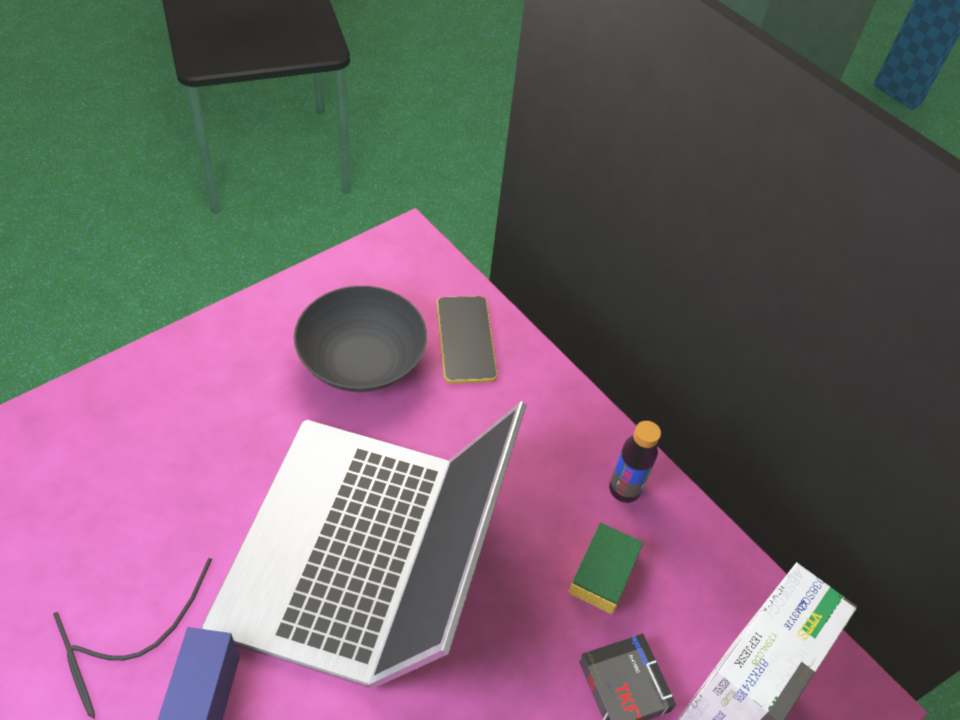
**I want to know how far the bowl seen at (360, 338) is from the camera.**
1.33m

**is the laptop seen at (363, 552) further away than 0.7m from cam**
Yes

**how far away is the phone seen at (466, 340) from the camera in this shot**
1.34m

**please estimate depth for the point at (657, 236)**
1.37m

